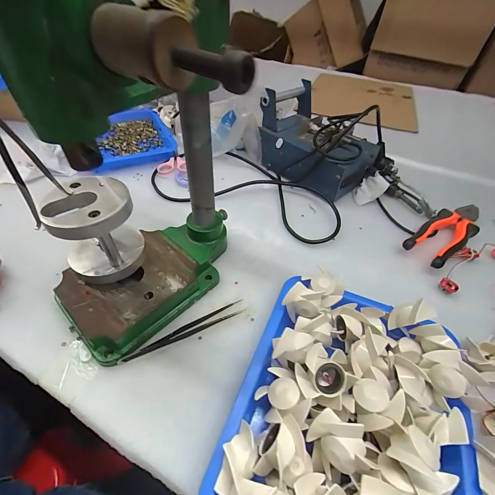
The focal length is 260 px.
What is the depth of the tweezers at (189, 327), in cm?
27.2
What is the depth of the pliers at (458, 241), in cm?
37.7
